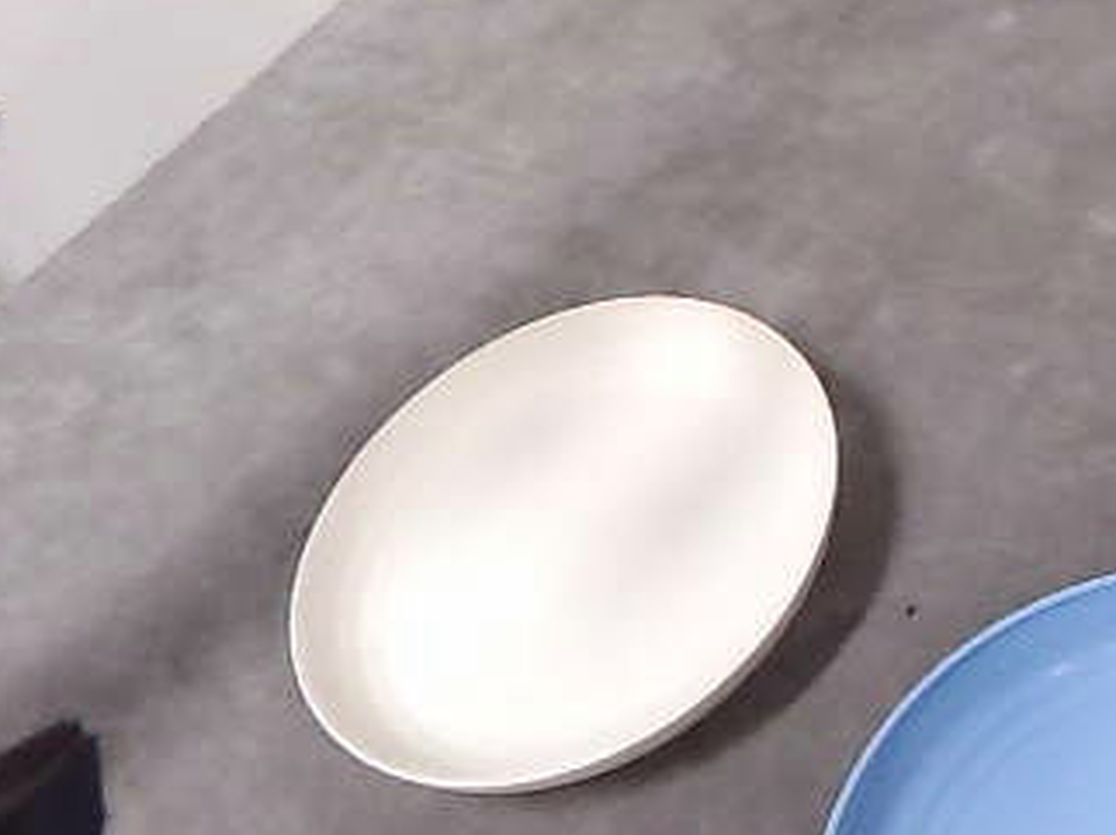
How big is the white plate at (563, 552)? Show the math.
Physical size ≈ 19.5 cm
Edges: (359, 756), (778, 337)
Apparent size = √((778 − 359)² + (756 − 337)²) = 593 px
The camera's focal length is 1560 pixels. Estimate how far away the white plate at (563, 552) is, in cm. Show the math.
Depth = focal length × physical size / apparent size = 1560 × 19.5 / 593 = 51.3 cm
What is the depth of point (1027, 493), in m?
0.483
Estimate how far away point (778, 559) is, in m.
0.490
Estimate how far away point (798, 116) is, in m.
0.650
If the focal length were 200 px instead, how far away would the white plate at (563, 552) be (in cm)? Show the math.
Depth = focal length × physical size / apparent size = 200 × 19.5 / 593 = 6.6 cm
